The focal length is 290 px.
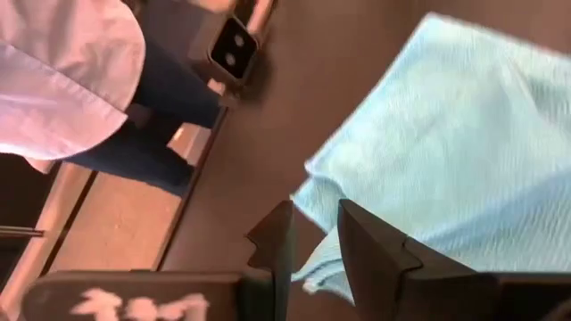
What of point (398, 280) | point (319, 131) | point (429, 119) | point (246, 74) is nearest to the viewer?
point (398, 280)

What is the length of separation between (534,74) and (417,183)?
0.270ft

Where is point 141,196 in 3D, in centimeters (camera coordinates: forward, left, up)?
(147.1, 74.2, -17.4)

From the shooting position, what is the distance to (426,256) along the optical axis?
0.210 feet

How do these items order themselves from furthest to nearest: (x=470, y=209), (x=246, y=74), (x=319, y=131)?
(x=246, y=74) → (x=319, y=131) → (x=470, y=209)

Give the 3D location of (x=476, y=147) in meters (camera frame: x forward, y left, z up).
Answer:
(0.154, -0.102, 0.008)

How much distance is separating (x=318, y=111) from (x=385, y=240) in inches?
6.07

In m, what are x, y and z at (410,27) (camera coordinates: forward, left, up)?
(0.201, -0.087, 0.095)

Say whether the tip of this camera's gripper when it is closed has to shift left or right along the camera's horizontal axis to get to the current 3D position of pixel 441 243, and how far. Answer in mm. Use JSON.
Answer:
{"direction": "right", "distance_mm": 70}

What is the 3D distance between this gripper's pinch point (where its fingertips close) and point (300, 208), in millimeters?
89

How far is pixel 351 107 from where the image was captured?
204mm

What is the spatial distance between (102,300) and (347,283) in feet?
0.503

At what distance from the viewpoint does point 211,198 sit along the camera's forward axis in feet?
0.773

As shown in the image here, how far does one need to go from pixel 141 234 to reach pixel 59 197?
908mm

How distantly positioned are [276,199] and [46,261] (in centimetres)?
211.9

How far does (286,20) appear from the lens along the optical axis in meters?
0.258

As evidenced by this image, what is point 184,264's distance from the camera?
22.6 centimetres

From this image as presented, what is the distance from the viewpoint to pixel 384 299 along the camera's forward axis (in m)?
0.067

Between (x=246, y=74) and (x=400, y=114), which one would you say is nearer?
(x=400, y=114)

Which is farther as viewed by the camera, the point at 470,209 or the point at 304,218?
the point at 304,218

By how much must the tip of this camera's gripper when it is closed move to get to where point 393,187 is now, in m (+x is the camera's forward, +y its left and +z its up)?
(0.063, -0.053, 0.004)

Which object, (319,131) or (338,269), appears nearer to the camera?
(338,269)

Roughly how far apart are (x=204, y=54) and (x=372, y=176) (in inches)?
5.97

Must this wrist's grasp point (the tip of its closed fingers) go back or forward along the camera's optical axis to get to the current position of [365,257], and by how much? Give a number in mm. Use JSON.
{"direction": "back", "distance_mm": 31}

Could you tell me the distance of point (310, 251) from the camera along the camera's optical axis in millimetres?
186

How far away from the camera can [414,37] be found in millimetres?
191

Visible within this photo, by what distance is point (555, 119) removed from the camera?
0.142 meters
